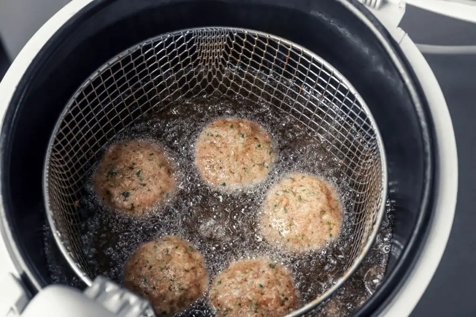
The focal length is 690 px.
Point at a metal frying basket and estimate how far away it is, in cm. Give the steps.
Pixel: (201, 77)
Opposite edges: (58, 120), (372, 118)
Apparent size = sqrt((372 - 58)^2 + (120 - 118)^2) = 314 px
Physical size: about 19.8 cm
Distance from the camera = focal length * physical size / apparent size = 690 * 19.8 / 314 = 43.5 cm
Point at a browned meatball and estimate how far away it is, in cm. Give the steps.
Pixel: (134, 177)
Opposite edges: (95, 184), (171, 170)
Apparent size = sqrt((171 - 95)^2 + (184 - 170)^2) = 77 px
Physical size: about 4.8 cm
Distance from the camera = focal length * physical size / apparent size = 690 * 4.8 / 77 = 43.0 cm
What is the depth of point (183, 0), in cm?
40.1
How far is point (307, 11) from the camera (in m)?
0.398
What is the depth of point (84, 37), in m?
0.388
